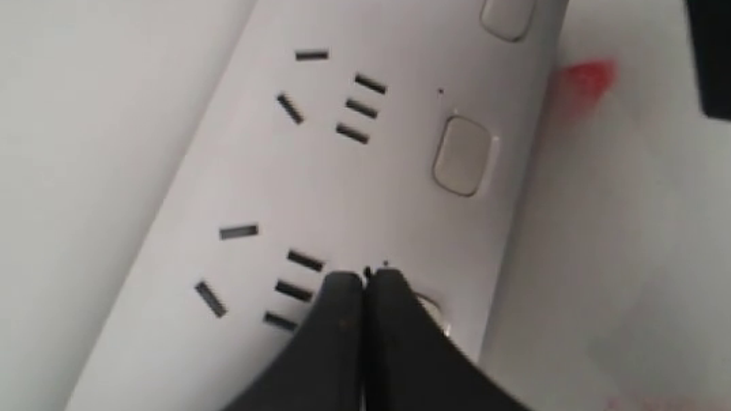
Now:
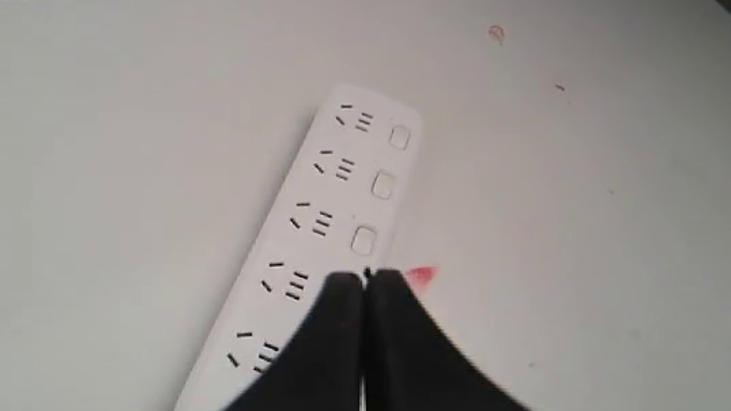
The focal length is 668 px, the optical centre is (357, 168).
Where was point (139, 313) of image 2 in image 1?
[5, 136]
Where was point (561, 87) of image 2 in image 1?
out of view
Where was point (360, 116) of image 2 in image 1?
out of view
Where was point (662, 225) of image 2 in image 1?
out of view
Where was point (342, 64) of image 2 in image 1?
out of view
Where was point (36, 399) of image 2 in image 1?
out of view
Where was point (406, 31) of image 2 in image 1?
out of view
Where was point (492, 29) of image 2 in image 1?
out of view
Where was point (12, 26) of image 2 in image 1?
out of view
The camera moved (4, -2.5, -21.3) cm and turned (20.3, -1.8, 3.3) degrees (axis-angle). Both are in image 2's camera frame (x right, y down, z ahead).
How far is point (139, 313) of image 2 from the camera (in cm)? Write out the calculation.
Match in image 1: (5, 136)
Lens distortion: small
With the camera's turn undone = (5, 136) rotated by (-20.3, 1.8, -3.3) degrees = (20, 399)
Disparity in x = 20 - 139 = -119 px
Pixels from centre = 20 - 357 = -337 px
Depth = (focal length * move right - pixels from centre * move ahead) / disparity = (668 * 4 - (-337) * (-21.3)) / (-119) = (2672 - 7178.1) / (-119) = -4506.1 / (-119) = 37.9 cm
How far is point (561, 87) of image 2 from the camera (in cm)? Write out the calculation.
Match in image 1: out of view, so can't triangulate
Depth ≈ 59.1 cm
